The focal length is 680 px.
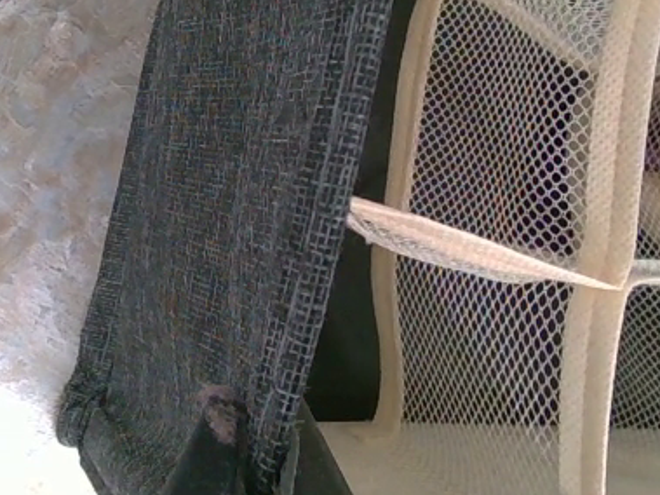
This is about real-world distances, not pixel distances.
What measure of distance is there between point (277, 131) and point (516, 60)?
96 mm

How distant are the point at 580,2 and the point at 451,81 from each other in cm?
3.6

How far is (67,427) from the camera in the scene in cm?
15.7

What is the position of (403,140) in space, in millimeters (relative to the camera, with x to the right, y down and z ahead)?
(18, -27, 176)

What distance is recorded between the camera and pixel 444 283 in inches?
7.03

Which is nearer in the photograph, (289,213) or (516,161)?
(289,213)

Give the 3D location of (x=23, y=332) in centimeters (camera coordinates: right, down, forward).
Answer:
(-7.0, 2.0, 15.1)

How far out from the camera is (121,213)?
0.506 ft

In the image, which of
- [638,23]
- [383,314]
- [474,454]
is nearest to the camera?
[638,23]

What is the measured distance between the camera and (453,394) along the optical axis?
0.17 metres

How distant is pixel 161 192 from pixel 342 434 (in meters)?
0.09

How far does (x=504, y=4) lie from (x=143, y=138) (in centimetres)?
9.0

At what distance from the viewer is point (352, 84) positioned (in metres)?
0.08

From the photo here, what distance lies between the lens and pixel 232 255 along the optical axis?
10.0 cm

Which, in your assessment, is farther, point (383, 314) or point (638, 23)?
point (383, 314)

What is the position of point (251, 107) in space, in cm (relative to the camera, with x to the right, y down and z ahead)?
(-1.2, -2.1, 10.0)

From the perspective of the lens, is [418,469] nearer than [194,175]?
No

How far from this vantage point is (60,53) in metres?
0.14

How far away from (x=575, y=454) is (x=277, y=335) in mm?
79

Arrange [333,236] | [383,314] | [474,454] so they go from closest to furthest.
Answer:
[333,236], [474,454], [383,314]

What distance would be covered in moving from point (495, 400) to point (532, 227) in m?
0.04

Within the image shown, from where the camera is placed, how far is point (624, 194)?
137 mm

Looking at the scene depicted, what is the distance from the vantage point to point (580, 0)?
146 mm
